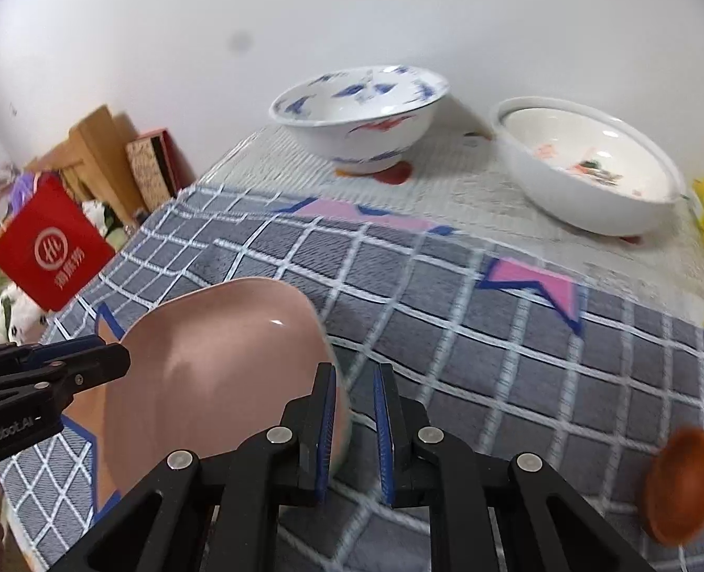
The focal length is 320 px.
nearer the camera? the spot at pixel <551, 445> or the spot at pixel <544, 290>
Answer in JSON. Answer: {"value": "spot at pixel <551, 445>"}
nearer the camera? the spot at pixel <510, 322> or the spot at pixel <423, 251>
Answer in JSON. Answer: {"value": "spot at pixel <510, 322>"}
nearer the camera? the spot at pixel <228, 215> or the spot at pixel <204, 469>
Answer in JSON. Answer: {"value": "spot at pixel <204, 469>"}
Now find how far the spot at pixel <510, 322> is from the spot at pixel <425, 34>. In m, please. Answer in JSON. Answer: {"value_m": 0.333}
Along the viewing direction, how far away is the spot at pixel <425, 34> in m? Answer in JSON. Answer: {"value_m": 0.287}
